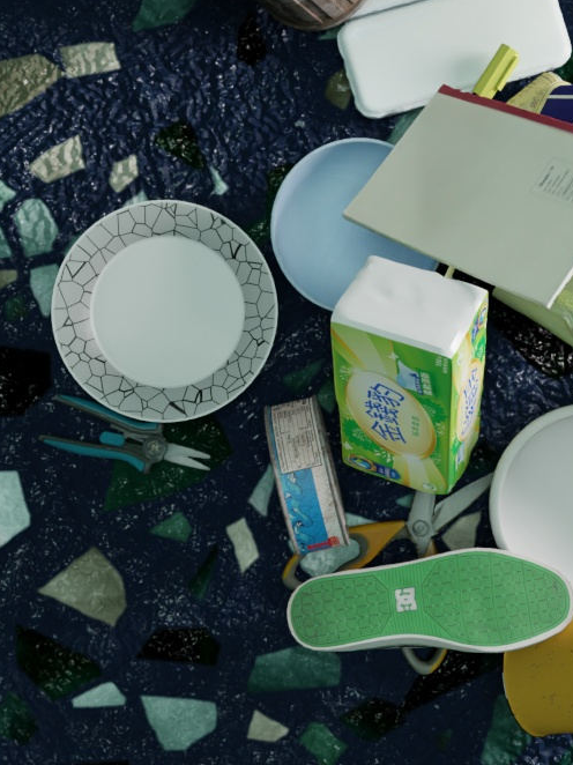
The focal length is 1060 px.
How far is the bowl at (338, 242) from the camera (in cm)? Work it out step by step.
Edge pixels: (305, 155), (352, 282)
Real size ≈ 11.8 cm
Apparent size = √((352 - 305)² + (282 - 155)²) = 135 px
Depth = focal length · real size / apparent size = 1060 · 11.8 / 135 = 92.7 cm
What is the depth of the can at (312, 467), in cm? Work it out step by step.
Edge pixels: (288, 402), (322, 549)
Real size ≈ 12.7 cm
Apparent size = √((322 - 288)² + (549 - 402)²) = 151 px
Depth = focal length · real size / apparent size = 1060 · 12.7 / 151 = 89.2 cm
